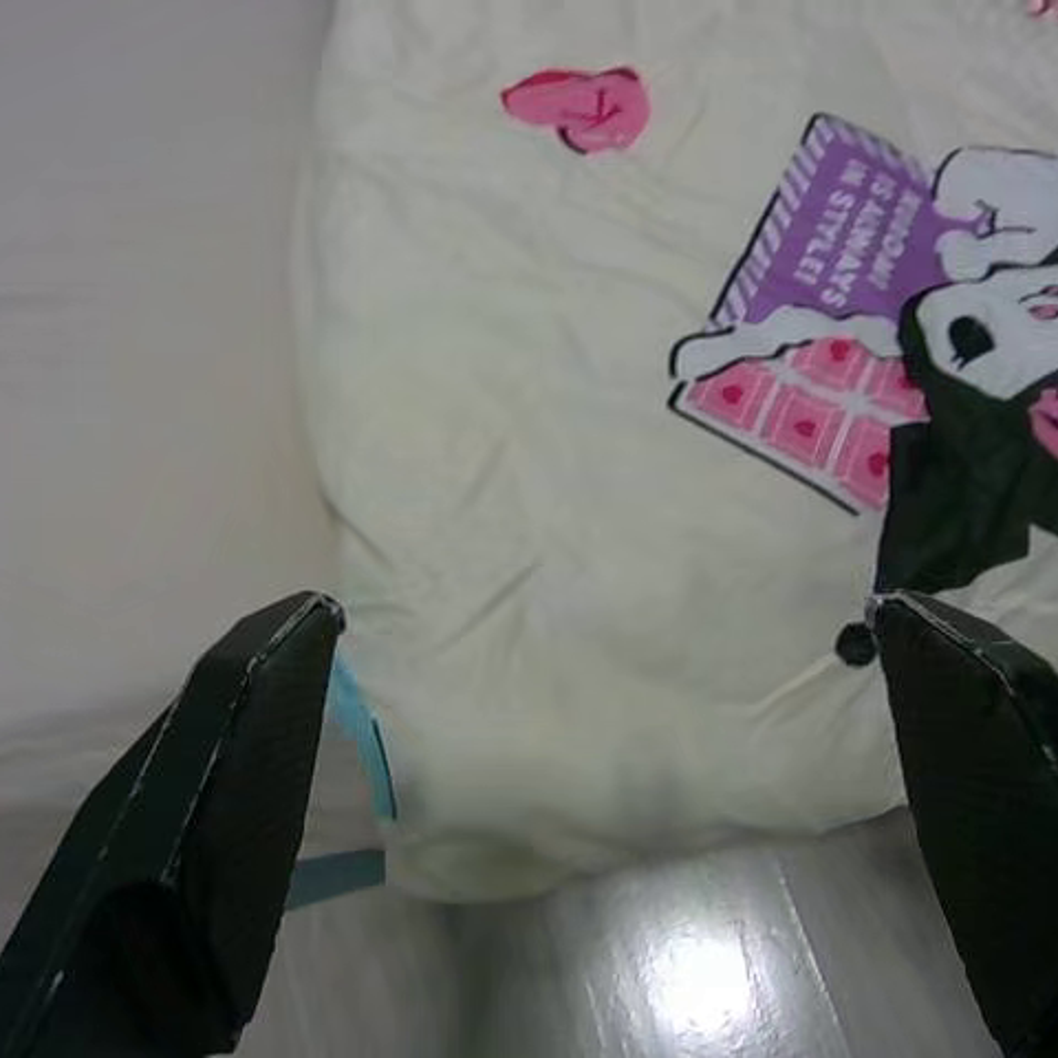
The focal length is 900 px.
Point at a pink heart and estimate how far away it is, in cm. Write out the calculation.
Location: (600, 111)
Edges: (510, 114), (649, 109)
Size in pixels = √((649 - 510)² + (114 - 109)²) = 139 px
True size ≈ 6.6 cm
Depth = focal length × true size / size in pixels = 900 × 6.6 / 139 = 42.7 cm
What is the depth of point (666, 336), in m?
0.351
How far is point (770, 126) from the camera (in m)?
0.414
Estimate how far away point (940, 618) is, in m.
0.100
